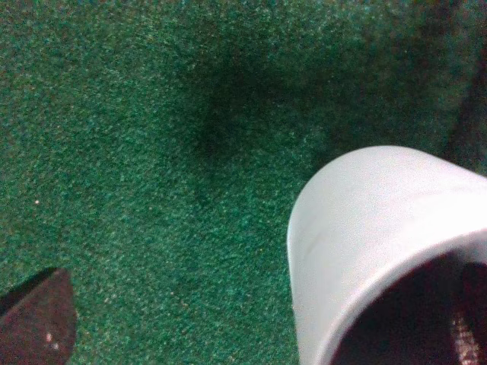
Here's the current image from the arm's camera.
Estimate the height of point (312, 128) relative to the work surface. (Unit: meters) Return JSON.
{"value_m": 0.000}
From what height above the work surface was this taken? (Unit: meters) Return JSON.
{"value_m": 0.181}
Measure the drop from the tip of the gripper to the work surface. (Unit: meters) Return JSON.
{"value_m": 0.064}
